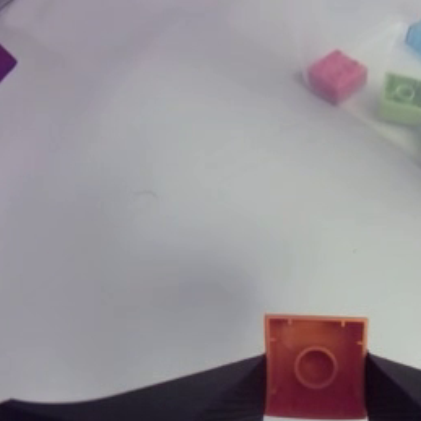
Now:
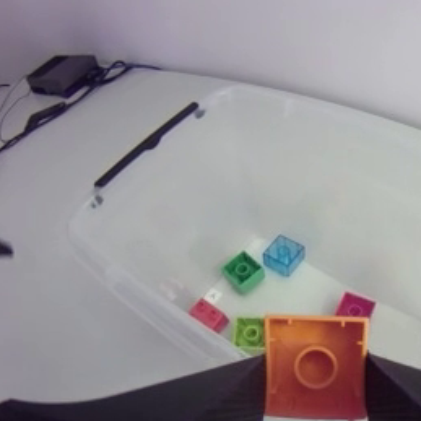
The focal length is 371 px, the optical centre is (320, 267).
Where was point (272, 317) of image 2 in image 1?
moved
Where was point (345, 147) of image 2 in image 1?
out of view
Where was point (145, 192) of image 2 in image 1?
out of view
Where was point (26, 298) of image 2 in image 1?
[81, 59]
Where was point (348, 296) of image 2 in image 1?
out of view
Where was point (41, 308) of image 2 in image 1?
[99, 66]
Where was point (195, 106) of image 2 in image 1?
out of view
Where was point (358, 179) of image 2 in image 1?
out of view
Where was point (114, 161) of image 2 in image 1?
out of view
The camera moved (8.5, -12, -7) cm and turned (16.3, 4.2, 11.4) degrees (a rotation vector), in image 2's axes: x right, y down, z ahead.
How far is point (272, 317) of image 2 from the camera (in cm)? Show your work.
Same point in image 1: it moved, so can't triangulate
Estimated depth ≈ 10.2 cm
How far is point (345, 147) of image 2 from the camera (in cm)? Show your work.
Same point in image 1: out of view, so can't triangulate
Estimated depth ≈ 26.6 cm
